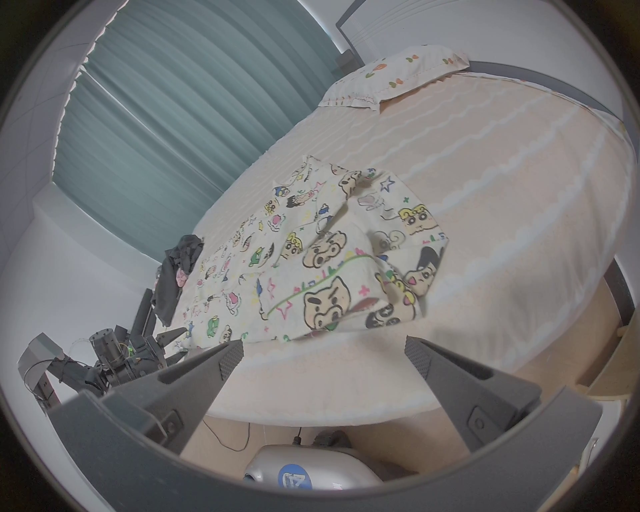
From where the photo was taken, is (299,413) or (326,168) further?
(326,168)

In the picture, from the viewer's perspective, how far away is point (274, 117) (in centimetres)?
119.5

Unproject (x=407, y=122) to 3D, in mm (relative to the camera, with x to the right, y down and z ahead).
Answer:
(178, -272, 273)

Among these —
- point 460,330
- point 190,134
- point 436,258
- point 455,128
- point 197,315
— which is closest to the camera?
point 460,330

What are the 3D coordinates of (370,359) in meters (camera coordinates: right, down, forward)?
(0.043, 0.086, 0.128)

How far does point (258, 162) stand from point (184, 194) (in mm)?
1111

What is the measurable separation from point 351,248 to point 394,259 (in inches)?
1.59

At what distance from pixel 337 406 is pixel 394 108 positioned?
1.920 feet

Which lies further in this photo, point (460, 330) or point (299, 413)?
point (299, 413)

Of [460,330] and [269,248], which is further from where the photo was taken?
[269,248]

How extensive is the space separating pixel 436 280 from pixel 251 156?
173.2 cm

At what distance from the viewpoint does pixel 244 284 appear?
0.278m

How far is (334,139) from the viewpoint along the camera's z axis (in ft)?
1.426

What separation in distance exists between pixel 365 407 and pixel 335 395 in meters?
0.030

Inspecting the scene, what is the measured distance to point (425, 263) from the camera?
0.132 meters

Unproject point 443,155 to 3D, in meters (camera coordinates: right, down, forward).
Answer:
(0.169, -0.138, 0.184)

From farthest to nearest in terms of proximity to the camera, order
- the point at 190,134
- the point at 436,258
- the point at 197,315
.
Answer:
the point at 190,134, the point at 197,315, the point at 436,258

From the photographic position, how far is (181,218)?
5.308 ft

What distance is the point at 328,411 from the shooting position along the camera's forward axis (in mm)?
124

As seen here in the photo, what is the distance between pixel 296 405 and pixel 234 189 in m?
1.201

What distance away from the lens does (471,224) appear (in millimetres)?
127

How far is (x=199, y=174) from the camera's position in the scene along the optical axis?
1374 mm

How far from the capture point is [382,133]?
301mm
